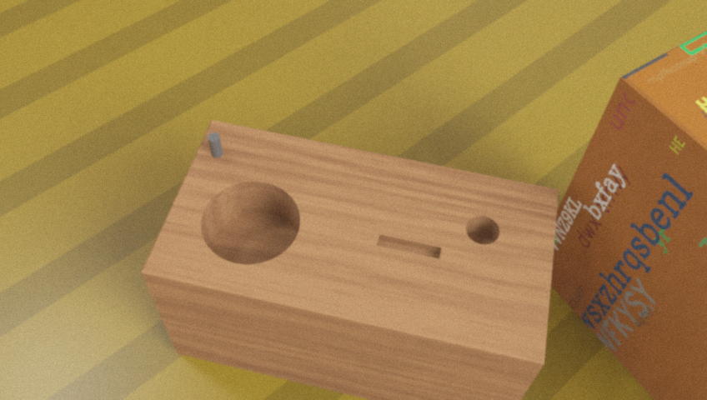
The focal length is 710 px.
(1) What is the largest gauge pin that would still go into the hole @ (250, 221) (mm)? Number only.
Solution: 32
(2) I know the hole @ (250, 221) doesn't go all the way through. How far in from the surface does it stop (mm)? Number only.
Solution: 19
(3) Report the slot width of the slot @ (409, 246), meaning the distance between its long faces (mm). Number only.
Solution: 4
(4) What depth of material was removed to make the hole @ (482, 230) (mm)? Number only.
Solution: 10
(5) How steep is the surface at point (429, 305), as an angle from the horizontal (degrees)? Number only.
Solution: 0
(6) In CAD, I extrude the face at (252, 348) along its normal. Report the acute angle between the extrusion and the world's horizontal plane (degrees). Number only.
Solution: 0
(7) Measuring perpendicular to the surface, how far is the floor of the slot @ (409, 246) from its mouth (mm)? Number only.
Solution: 4
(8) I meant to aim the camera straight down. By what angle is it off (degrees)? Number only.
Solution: 35
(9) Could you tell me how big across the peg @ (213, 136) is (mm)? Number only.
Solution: 4
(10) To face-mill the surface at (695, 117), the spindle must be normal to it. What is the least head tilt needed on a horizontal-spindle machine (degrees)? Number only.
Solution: 90
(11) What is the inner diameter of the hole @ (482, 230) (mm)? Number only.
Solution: 11
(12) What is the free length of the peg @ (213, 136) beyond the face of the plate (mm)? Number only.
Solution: 9
